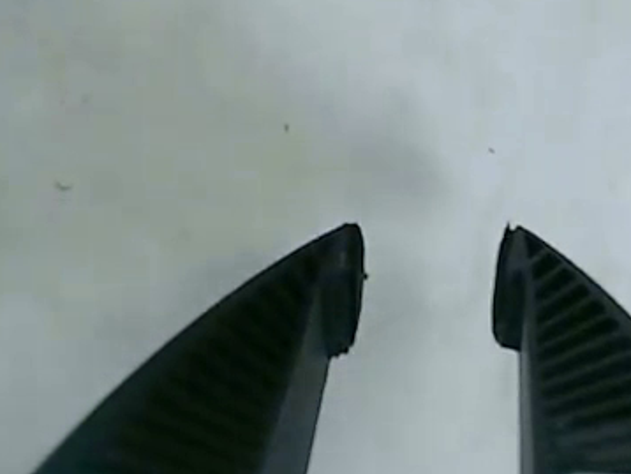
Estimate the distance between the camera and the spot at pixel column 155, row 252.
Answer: about 16.3 centimeters
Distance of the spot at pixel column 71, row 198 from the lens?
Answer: about 16.0 centimeters
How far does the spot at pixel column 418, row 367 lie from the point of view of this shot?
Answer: about 16.9 centimeters
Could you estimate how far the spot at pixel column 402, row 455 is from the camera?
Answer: about 17.3 centimeters
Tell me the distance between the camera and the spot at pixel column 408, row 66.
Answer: about 15.7 centimeters
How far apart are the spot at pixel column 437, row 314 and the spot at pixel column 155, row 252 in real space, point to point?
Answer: about 5.8 centimeters
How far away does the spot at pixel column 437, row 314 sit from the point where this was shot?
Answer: about 16.7 centimeters
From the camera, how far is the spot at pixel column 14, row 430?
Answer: about 16.9 centimeters
